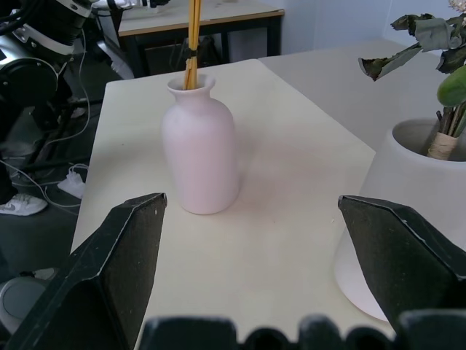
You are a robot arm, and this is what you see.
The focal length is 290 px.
the short vase width:
73 mm
the stems distance from lens:
249 mm
camera depth of the short vase:
275 mm
